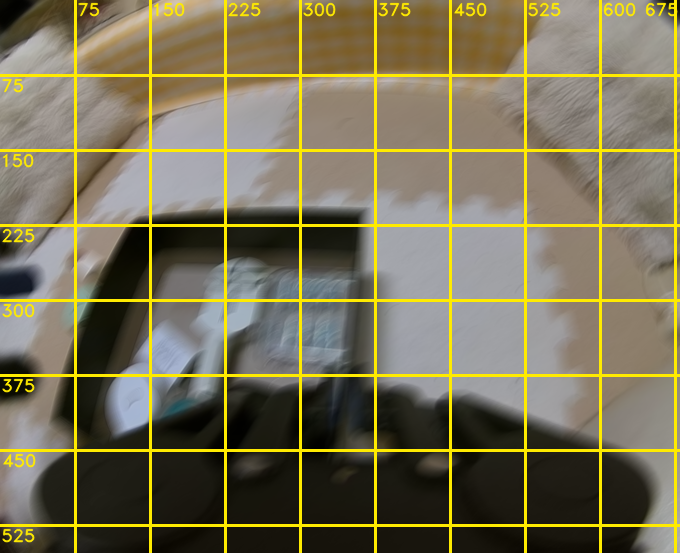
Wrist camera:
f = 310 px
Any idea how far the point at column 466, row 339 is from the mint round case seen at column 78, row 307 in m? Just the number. 0.379
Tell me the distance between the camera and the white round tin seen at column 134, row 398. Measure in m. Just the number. 0.191
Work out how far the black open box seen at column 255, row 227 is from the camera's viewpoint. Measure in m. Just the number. 0.221
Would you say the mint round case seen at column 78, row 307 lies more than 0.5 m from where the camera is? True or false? false
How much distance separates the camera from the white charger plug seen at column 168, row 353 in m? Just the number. 0.204
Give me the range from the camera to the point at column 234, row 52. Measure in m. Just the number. 0.382
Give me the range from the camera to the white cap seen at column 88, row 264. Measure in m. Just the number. 0.256
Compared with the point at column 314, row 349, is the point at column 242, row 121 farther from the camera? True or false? true
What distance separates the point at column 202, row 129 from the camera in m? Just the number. 0.422
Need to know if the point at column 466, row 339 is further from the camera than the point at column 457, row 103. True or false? false
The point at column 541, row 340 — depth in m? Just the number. 0.213
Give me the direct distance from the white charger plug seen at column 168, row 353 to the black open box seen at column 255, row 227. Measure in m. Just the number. 0.113
